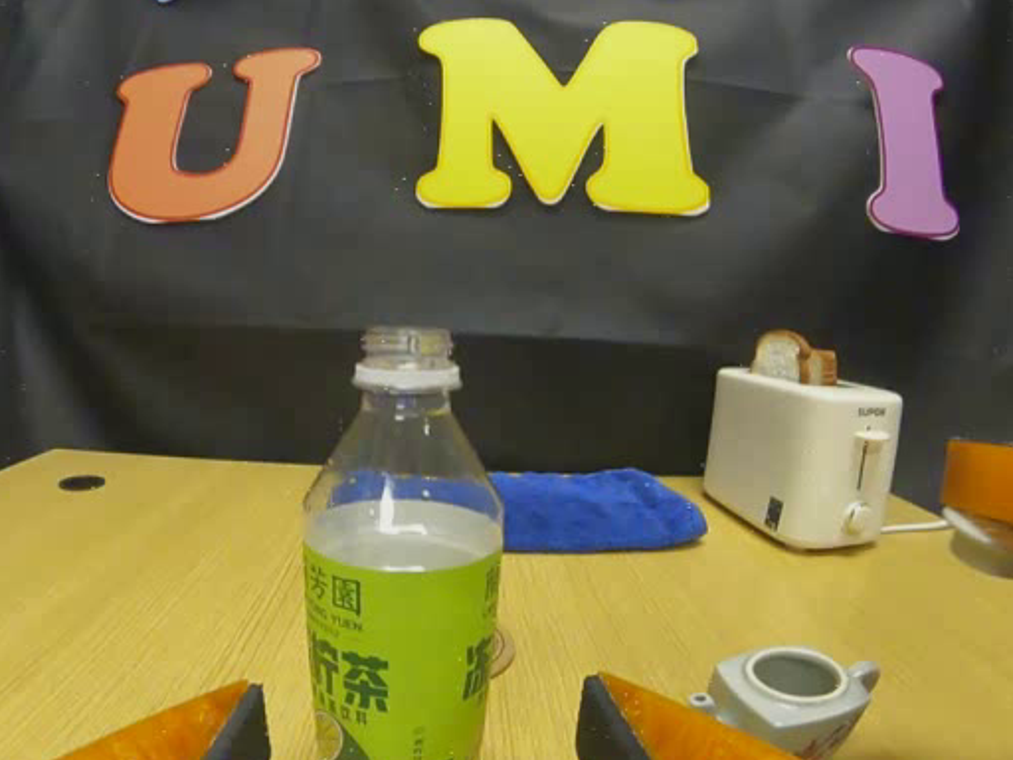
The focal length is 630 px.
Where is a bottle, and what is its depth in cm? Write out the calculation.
Position in the image: (398, 559)
Edges: (307, 589), (497, 589)
Apparent size = 497 - 307 = 190 px
Physical size: about 5.1 cm
Distance = focal length * physical size / apparent size = 630 * 5.1 / 190 = 16.9 cm
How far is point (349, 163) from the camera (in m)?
0.66
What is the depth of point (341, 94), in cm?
65.8
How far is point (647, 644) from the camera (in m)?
0.33
